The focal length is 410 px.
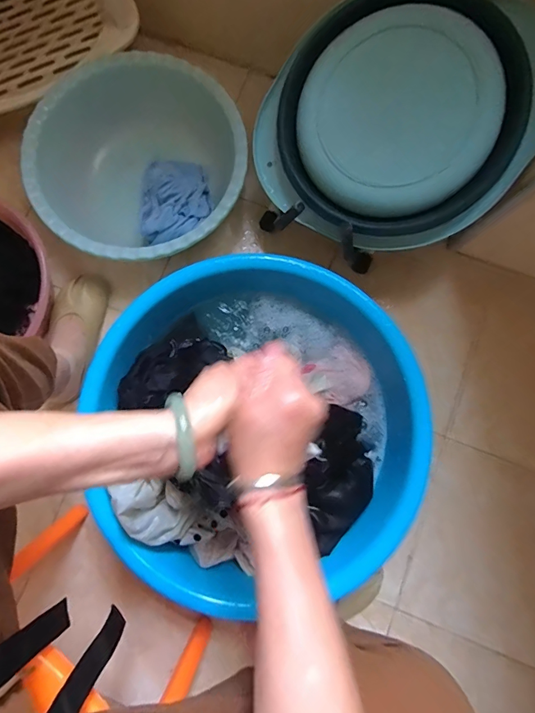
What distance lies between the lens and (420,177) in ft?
1.866

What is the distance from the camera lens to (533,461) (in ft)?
2.409

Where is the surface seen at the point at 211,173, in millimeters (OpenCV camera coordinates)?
(-111, -357, 772)

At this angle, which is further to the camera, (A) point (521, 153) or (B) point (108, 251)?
(B) point (108, 251)

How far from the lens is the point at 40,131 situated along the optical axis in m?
0.679

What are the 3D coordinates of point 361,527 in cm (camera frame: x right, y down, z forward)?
(13.2, 24.1, 61.9)

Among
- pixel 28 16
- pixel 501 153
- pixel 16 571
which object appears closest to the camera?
pixel 501 153

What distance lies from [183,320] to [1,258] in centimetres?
32.9

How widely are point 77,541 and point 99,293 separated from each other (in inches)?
17.42

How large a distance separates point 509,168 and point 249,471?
53.8 centimetres

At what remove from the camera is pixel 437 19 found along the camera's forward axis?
529mm

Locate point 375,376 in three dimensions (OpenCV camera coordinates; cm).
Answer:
(17.2, 3.0, 68.2)

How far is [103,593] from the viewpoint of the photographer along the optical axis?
0.725 metres

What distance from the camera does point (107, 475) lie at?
0.312 m

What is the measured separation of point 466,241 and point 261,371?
587 mm

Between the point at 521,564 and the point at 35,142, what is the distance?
108.4 centimetres

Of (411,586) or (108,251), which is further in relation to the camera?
(411,586)

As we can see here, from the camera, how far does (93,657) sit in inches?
18.90

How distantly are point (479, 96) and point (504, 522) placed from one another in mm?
662

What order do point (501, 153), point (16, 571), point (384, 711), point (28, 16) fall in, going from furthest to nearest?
point (28, 16), point (16, 571), point (501, 153), point (384, 711)

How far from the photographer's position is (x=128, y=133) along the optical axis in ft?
2.427

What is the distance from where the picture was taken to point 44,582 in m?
0.716

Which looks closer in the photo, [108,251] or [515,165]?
[515,165]
